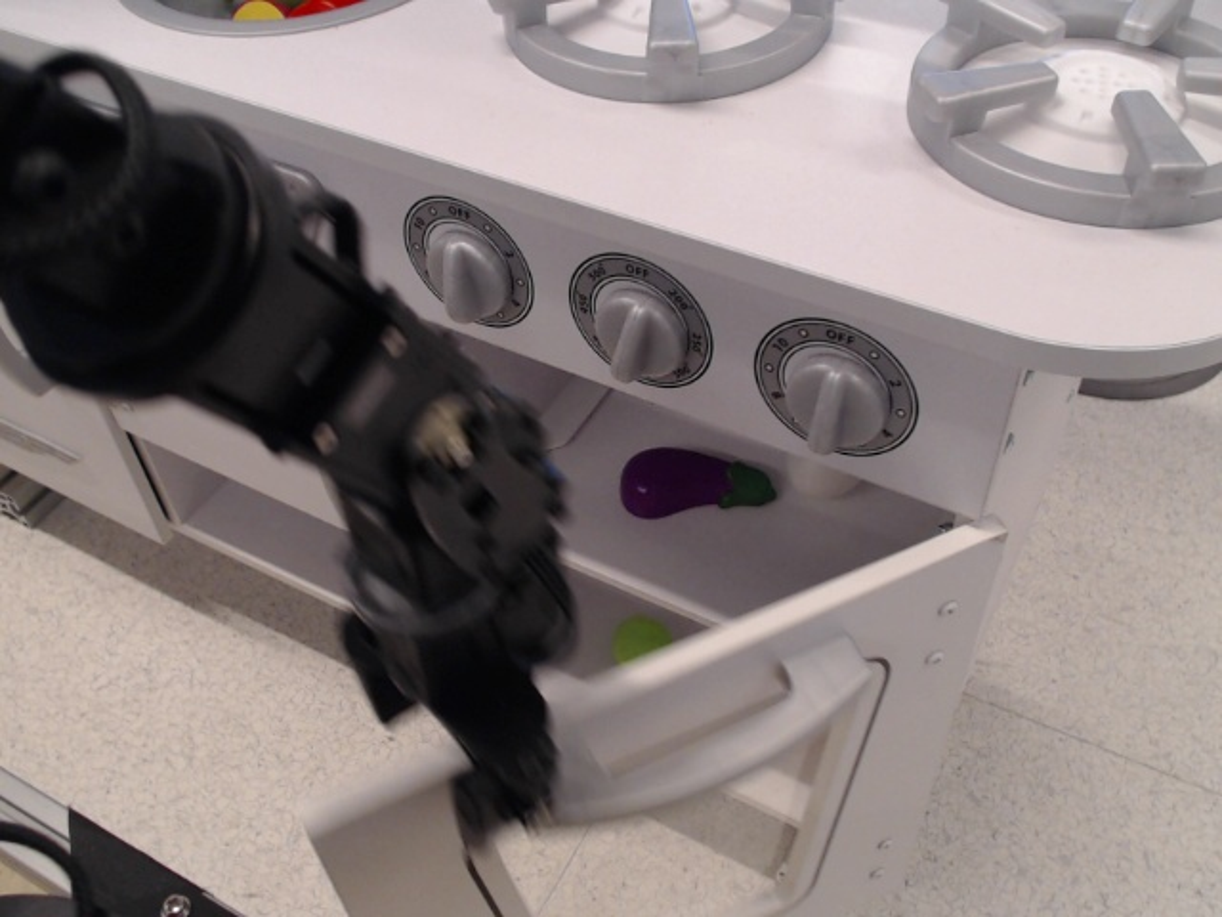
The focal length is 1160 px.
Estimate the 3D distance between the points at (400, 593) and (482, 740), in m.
0.05
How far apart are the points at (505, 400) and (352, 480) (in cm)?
4.3
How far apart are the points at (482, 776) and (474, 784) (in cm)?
0.3
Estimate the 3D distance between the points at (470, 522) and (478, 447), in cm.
2.2
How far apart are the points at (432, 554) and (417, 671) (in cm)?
5.4
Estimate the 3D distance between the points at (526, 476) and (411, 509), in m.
0.03
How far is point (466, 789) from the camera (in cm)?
32.3
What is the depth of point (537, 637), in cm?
33.1
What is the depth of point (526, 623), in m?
0.32
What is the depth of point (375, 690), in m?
0.37
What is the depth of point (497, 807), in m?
0.32
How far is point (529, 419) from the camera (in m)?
0.28
